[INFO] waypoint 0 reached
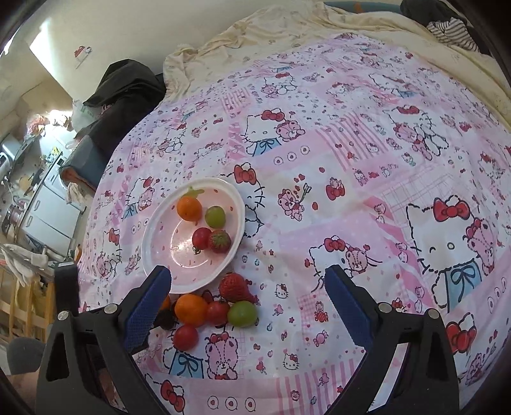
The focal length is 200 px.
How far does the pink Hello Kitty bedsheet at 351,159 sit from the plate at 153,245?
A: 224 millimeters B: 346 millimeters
B
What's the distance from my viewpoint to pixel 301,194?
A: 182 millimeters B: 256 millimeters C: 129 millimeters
B
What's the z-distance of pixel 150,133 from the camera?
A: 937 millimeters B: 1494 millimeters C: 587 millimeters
C
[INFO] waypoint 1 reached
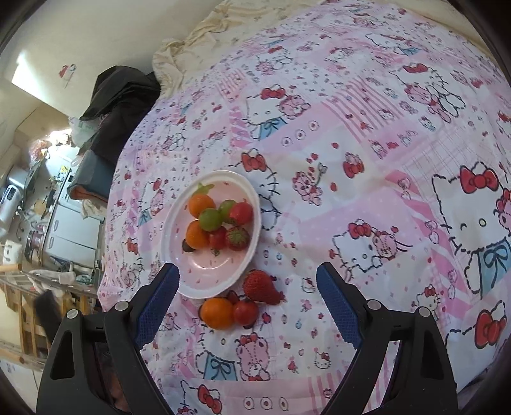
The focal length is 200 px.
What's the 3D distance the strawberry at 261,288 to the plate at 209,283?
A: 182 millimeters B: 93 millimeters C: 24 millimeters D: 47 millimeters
B
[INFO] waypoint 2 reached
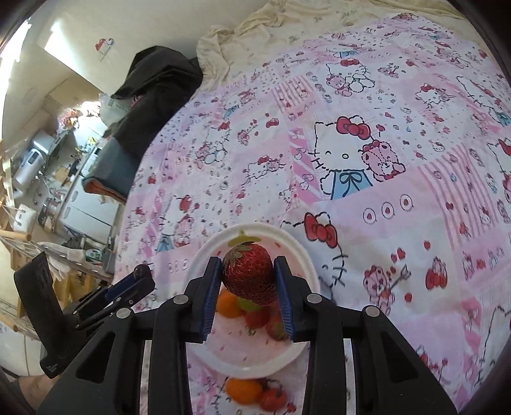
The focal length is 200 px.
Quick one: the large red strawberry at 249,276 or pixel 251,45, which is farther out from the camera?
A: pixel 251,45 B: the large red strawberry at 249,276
A
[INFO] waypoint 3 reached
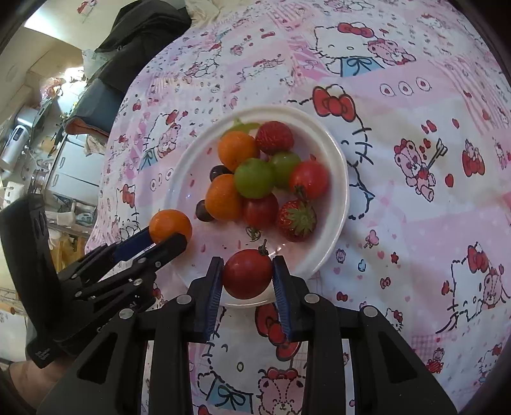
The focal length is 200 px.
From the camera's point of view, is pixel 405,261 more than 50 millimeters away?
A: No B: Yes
B
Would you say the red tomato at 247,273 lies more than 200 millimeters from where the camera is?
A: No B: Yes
A
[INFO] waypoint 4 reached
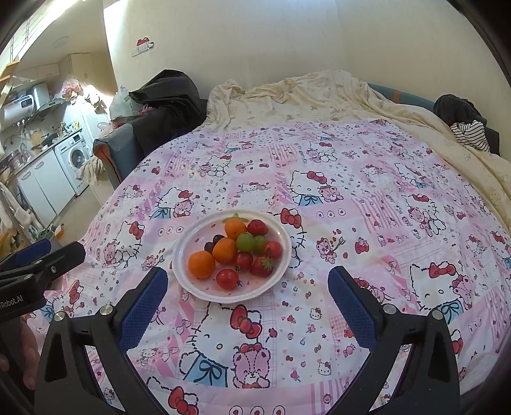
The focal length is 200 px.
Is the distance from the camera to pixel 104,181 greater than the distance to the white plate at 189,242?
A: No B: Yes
B
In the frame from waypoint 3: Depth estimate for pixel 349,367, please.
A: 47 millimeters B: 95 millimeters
B
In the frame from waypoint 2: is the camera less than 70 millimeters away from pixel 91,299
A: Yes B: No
B
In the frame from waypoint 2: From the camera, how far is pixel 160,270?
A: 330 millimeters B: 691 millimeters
A
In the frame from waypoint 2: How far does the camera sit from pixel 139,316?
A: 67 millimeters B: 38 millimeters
A
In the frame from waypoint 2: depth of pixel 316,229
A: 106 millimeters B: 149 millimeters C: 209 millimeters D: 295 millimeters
C
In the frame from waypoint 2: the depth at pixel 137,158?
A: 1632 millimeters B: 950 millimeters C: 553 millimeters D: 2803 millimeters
C
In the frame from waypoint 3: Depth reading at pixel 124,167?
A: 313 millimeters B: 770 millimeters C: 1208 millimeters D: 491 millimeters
A
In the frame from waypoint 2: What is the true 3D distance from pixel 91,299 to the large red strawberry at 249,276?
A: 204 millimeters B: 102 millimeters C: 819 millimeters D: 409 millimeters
A
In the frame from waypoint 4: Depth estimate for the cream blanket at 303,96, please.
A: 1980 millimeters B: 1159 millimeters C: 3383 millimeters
B
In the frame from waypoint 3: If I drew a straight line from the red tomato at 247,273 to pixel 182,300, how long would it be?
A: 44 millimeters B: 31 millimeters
A
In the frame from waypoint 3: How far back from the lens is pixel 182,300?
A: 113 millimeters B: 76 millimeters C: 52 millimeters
B
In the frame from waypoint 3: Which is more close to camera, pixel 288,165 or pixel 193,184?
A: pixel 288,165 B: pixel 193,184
A
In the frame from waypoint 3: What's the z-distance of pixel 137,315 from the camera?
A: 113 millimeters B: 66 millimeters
B
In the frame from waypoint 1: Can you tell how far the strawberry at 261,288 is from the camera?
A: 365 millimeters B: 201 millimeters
B
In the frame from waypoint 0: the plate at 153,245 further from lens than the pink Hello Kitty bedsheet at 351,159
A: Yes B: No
A
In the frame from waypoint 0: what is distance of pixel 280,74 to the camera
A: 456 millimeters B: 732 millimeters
A
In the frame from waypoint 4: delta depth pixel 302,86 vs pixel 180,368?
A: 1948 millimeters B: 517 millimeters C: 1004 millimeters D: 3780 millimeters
C
